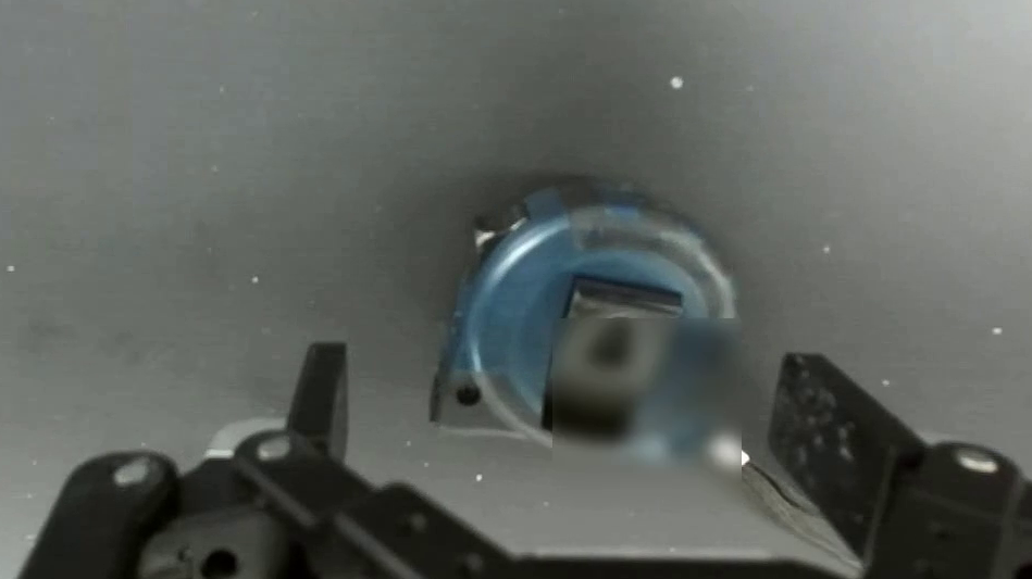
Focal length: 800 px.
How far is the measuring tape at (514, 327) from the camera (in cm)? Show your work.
Physical size ≈ 5.9 cm
Edges: (583, 443), (626, 186)
Size in the image = √((626 − 583)² + (443 − 186)²) = 261 px
Distance from the camera = focal length × physical size / size in the image = 800 × 5.9 / 261 = 18.1 cm
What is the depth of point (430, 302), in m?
0.202
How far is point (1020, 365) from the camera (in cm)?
19.5
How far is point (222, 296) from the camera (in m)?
0.207
